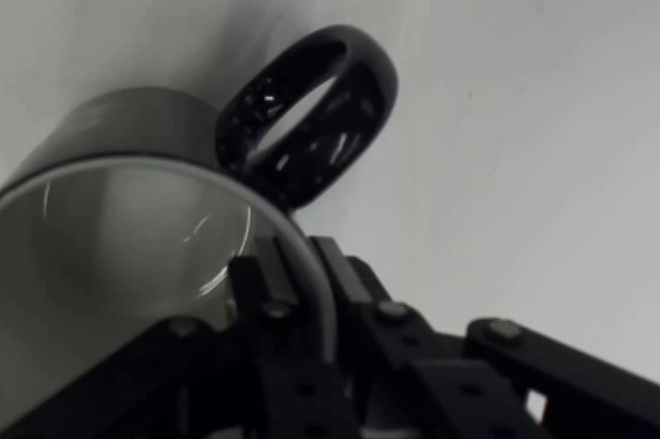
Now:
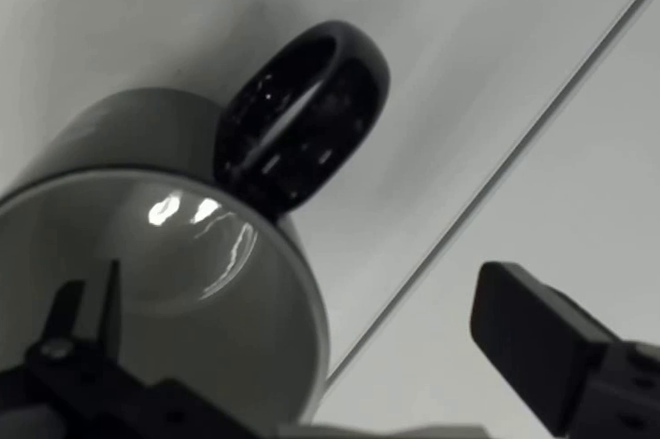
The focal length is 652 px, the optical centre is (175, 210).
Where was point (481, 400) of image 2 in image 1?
out of view
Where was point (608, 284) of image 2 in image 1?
out of view
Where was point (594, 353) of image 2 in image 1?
on the gripper
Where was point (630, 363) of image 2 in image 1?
on the gripper
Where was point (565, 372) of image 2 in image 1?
on the gripper
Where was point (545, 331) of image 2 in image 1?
on the gripper
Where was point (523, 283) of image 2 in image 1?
on the gripper
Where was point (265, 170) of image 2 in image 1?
moved
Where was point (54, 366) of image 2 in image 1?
on the gripper
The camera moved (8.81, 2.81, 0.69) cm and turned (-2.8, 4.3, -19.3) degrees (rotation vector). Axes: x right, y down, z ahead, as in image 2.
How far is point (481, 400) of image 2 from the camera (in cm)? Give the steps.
Same point in image 1: out of view, so can't triangulate
Depth by eye ≈ 24.7 cm
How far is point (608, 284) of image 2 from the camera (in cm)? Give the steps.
Same point in image 1: out of view, so can't triangulate
Depth by eye ≈ 23.0 cm
